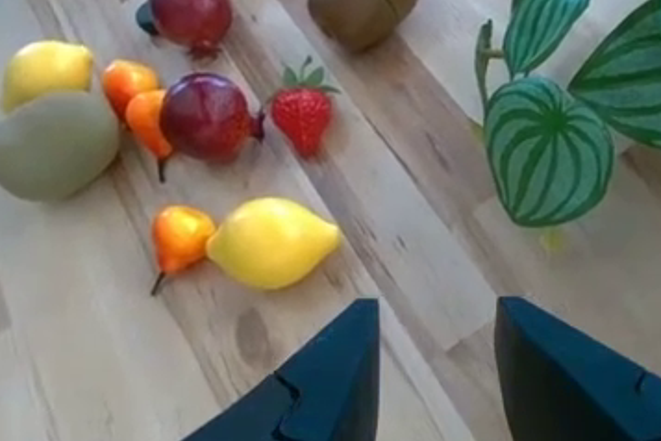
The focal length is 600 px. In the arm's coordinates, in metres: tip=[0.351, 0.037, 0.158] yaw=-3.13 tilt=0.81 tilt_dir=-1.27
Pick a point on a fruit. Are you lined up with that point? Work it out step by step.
Fruit: pixel (271, 243)
Going straight down, the gripper lands at: (525, 411)
Offset right in the image ≈ -0.106 m
Offset up in the image ≈ 0.072 m
Image right, in the arm's axes = (cos(yaw), sin(yaw)) = (cos(-3.13), sin(-3.13)) = (-1.000, -0.012)
Image up, in the arm's axes = (-sin(yaw), cos(yaw)) = (0.012, -1.000)
Move = offset right * image right + offset up * image up = -0.106 * (-1.000, -0.012) + 0.072 * (0.012, -1.000) = (0.107, -0.071) m
Goal = tip + move = (0.351, 0.037) + (0.107, -0.071) = (0.458, -0.034) m
Distance to move = sqrt(0.107^2 + (-0.071)^2) = 0.128 m
Lined up (within 0.02 m)? 0.128 >= 0.02, so no
